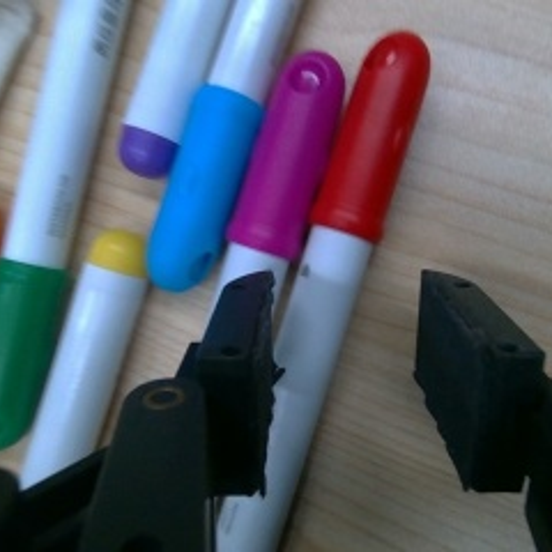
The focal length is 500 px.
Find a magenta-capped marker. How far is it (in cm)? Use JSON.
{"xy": [295, 141], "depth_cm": 11.1}
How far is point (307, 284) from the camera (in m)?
0.11
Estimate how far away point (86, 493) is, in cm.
6.3
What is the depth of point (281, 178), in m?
0.11
